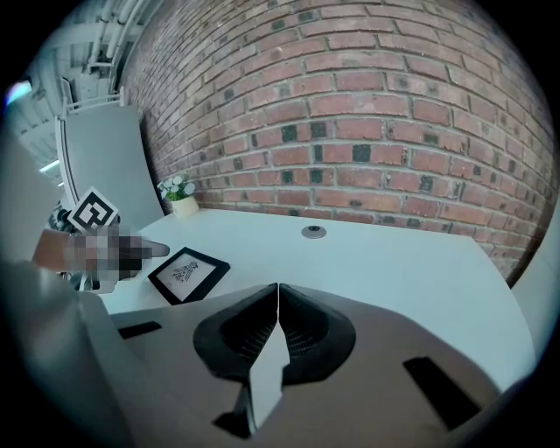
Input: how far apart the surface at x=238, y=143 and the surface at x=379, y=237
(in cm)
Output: 46.9 centimetres or so.
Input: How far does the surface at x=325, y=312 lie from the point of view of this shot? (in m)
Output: Estimated at 0.065 metres.
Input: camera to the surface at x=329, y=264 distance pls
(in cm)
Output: Roughly 21.5 centimetres from the viewpoint.
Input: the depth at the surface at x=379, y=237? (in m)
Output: Depth: 0.256 metres.
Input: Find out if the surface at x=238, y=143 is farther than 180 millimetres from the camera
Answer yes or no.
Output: Yes.
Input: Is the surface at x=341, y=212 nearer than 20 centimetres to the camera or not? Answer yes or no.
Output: No.
